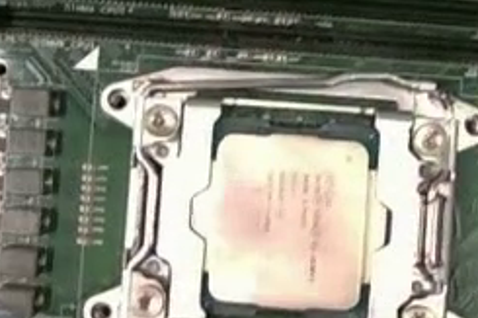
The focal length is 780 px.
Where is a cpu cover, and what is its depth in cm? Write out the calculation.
Pixel: (406, 221)
Edge pixels: (128, 209), (451, 230)
Size in pixels = √((451 - 128)² + (230 - 209)²) = 324 px
Physical size ≈ 8.3 cm
Depth = focal length · physical size / size in pixels = 780 · 8.3 / 324 = 20.0 cm
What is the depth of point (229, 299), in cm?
19.4
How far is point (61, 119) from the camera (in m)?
0.204
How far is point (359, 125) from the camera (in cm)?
20.0
